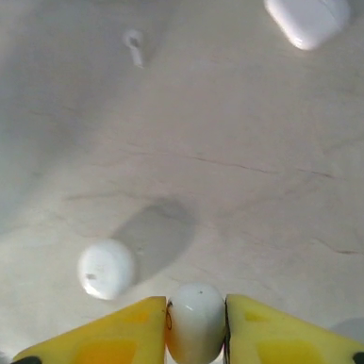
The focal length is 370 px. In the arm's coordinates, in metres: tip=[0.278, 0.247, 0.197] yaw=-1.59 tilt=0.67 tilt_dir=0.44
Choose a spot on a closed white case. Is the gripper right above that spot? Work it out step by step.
Closed white case: at (308, 5)
Where the gripper would land: (195, 316)
Gap right in the picture ≈ 0.028 m
Gap up in the picture ≈ 0.174 m
Picture right, in the arm's axes = (cos(yaw), sin(yaw)) = (cos(-1.59), sin(-1.59)) = (-0.019, -1.000)
Picture up, in the arm's axes = (-sin(yaw), cos(yaw)) = (1.000, -0.019)
Move = gap right · picture right + gap up · picture up = 0.028 · (-0.019, -1.000) + 0.174 · (1.000, -0.019) = (0.173, -0.031) m
Target = tip + move = (0.278, 0.247) + (0.173, -0.031) = (0.451, 0.216) m
Length of the move = √(0.173² + (-0.031)²) = 0.176 m
Lined up (within 0.02 m)? 0.176 ≥ 0.02, so no
